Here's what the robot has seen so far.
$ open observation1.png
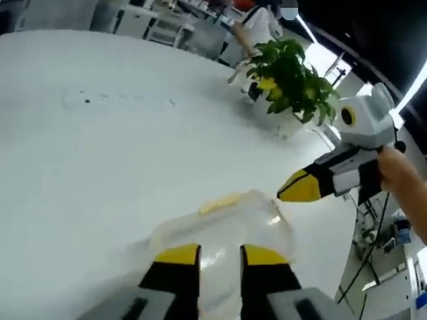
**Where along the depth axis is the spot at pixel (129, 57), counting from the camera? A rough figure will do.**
Approximately 21 in.

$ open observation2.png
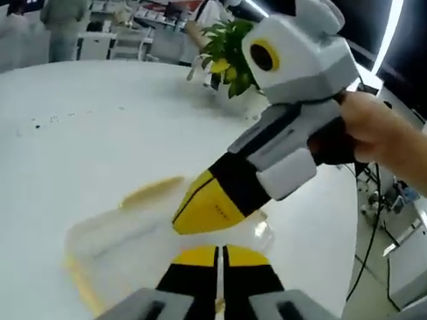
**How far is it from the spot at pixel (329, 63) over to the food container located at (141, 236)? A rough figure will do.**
Approximately 9 in.

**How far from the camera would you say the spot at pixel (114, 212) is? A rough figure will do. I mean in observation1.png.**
Approximately 8 in.

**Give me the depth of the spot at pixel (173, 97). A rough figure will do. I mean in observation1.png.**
Approximately 18 in.

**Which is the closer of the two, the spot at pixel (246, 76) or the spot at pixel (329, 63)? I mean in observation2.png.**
The spot at pixel (329, 63).

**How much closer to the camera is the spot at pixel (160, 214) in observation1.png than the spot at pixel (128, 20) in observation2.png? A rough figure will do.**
105 in.

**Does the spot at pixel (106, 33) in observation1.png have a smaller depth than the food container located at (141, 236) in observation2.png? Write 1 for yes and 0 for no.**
0

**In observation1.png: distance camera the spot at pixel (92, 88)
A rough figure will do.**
Approximately 13 in.

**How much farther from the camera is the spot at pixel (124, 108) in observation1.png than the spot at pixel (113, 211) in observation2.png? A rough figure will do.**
5 in.

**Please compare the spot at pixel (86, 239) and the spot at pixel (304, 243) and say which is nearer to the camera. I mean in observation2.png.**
The spot at pixel (86, 239).

